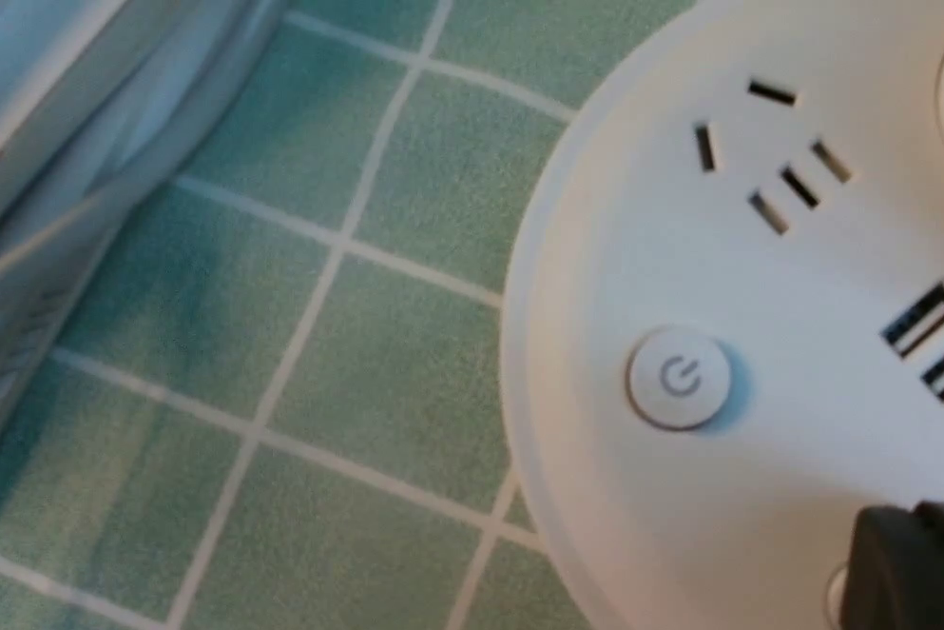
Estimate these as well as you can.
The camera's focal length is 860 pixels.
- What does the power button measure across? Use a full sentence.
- To grasp the power button, the gripper must open about 1.5cm.
